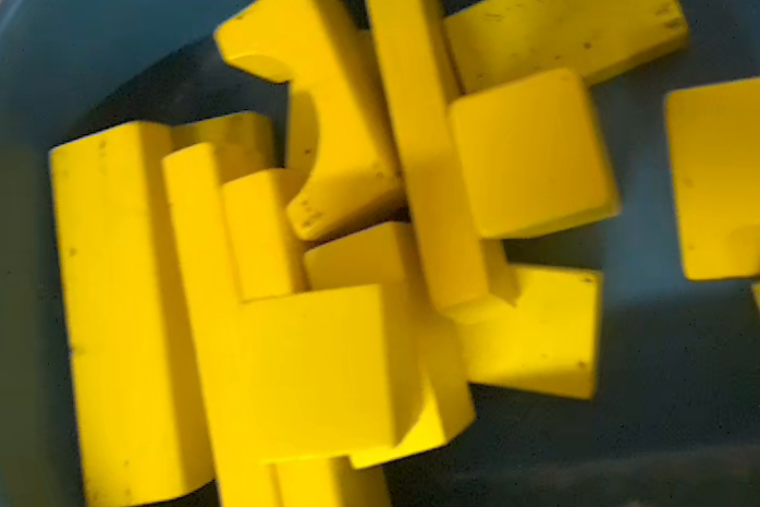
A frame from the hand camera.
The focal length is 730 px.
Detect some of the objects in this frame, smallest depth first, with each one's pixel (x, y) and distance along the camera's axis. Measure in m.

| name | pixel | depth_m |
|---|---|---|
| yellow block | [334, 372] | 0.148 |
| yellow block | [534, 157] | 0.153 |
| yellow block | [383, 254] | 0.178 |
| yellow block | [548, 342] | 0.189 |
| yellow block | [252, 131] | 0.222 |

